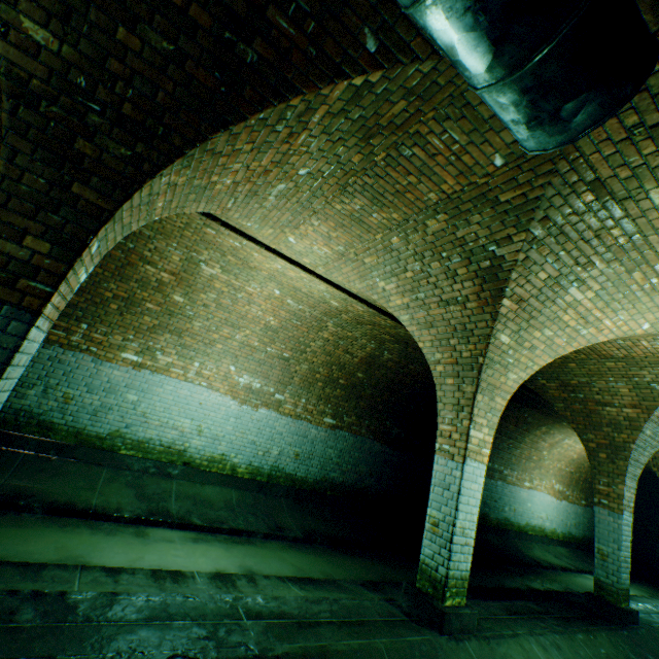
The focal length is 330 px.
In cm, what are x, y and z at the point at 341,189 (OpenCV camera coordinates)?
(14, -165, 390)

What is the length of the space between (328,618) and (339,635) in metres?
0.26

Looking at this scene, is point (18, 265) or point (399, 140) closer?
point (18, 265)

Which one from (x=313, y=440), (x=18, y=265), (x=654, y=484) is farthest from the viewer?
(x=654, y=484)

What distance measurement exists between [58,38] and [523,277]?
445 centimetres

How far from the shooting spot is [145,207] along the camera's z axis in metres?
2.84

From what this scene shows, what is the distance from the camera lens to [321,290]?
6559mm

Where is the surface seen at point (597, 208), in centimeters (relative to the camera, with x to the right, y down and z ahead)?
(254, -115, 312)

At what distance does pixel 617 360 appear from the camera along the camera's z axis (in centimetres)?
603

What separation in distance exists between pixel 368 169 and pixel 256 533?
6443 mm

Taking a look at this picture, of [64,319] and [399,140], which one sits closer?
[399,140]

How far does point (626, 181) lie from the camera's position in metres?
2.72

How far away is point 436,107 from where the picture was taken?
2695mm

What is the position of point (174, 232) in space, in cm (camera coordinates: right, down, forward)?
(-282, -177, 599)

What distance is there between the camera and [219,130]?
2.47m

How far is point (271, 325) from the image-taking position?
25.5 ft

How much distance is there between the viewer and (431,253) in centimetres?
429

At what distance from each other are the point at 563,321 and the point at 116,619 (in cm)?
551

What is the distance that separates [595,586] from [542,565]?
5.67 metres

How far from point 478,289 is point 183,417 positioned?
6.30 metres

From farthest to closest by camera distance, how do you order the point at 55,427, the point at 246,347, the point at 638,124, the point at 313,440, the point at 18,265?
1. the point at 313,440
2. the point at 246,347
3. the point at 55,427
4. the point at 638,124
5. the point at 18,265

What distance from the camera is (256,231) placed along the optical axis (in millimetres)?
5074

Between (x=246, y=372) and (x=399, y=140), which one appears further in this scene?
(x=246, y=372)
